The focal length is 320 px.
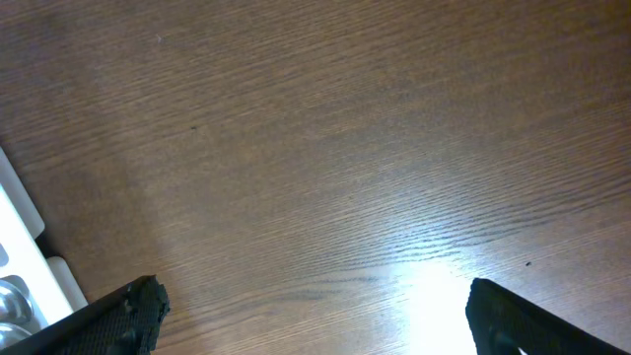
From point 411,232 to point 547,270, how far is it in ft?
0.458

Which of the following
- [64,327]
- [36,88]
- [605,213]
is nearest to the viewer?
[64,327]

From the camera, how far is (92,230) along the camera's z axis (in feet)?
0.835

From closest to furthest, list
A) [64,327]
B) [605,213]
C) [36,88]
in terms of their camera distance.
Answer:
[64,327] < [36,88] < [605,213]

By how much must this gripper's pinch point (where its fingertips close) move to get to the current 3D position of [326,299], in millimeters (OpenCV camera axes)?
(13, 74, 188)

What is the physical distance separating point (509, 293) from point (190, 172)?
0.226 m

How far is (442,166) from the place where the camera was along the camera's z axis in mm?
264

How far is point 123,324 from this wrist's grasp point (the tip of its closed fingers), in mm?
49

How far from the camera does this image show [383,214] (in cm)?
26.9

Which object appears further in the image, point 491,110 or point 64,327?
point 491,110

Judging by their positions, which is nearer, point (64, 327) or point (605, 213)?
point (64, 327)

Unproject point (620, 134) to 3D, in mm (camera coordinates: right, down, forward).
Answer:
(261, -35, 269)

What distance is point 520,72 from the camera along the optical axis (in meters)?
0.252

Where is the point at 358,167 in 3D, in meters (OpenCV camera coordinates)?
(0.037, -0.007, 0.259)

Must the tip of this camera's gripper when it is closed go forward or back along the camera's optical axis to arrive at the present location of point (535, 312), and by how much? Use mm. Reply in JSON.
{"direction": "back", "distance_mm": 24}

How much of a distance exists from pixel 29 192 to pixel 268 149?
188mm

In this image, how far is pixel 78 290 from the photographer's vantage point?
0.261 metres

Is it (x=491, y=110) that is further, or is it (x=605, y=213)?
(x=605, y=213)

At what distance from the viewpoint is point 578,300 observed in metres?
0.303

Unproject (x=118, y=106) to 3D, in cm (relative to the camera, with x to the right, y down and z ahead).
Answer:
(-14.4, -5.2, 23.6)

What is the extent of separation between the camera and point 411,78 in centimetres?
24.7

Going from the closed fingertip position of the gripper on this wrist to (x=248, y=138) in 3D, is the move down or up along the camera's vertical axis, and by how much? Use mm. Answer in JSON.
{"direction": "up", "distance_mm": 64}

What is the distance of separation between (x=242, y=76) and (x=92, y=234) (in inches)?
6.88

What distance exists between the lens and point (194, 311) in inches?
10.87

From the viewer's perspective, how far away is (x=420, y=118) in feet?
0.834

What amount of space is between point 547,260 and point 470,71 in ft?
0.620

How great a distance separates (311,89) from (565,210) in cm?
24.8
